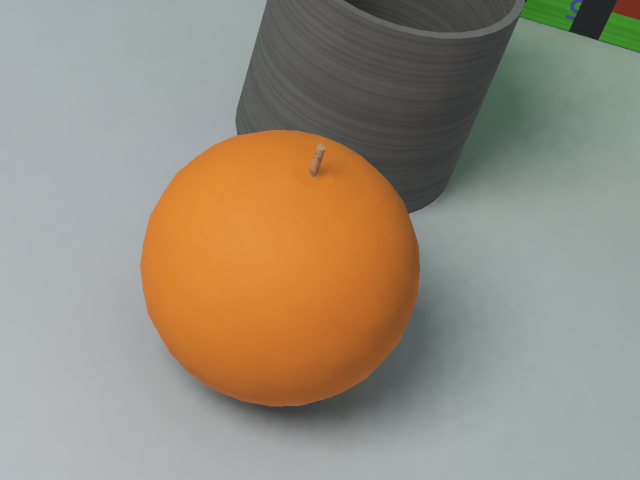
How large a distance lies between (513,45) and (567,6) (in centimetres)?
3.1

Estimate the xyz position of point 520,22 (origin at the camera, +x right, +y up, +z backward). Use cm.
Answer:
(8.6, 9.4, -63.2)

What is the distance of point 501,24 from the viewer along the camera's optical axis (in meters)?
0.478

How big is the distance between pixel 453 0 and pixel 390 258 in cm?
15.9

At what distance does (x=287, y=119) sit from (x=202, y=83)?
60 millimetres

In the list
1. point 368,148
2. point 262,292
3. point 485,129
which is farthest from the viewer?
point 485,129

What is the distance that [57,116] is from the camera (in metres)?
0.514

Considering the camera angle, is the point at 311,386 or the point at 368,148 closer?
the point at 311,386

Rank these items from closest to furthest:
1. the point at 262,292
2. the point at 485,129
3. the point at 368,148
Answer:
the point at 262,292, the point at 368,148, the point at 485,129

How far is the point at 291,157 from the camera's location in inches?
16.25

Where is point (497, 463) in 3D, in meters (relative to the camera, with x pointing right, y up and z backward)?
(0.055, -0.069, -0.453)

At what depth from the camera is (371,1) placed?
550 millimetres

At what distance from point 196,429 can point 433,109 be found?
135mm

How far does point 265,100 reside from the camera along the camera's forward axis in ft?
1.662

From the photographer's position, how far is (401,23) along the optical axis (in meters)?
0.553

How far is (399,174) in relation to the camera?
506 mm

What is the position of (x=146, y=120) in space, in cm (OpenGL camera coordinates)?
(-6.2, 4.3, -52.5)

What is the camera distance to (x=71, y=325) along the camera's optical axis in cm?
44.9

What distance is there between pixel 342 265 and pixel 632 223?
0.192 m

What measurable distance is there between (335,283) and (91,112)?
16.0cm

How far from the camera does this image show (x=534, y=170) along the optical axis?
0.562 m

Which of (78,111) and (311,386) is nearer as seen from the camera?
(311,386)

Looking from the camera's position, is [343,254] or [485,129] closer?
[343,254]
